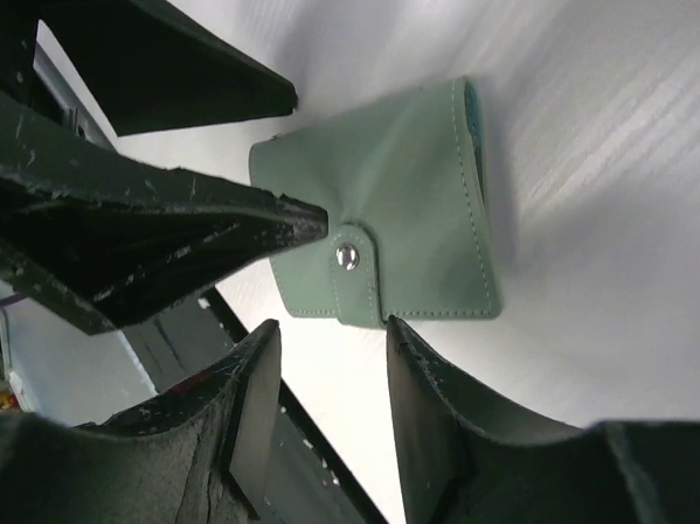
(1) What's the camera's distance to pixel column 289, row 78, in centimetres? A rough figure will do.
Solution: ~20 cm.
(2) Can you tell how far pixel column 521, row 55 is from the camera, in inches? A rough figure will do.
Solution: ~5 in.
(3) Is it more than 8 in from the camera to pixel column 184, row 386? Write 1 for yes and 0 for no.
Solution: 0
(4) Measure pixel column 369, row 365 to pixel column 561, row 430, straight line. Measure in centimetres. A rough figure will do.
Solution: ~14 cm.
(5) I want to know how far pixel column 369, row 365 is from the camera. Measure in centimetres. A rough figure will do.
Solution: ~20 cm.
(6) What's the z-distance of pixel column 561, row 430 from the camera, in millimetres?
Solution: ~66 mm.
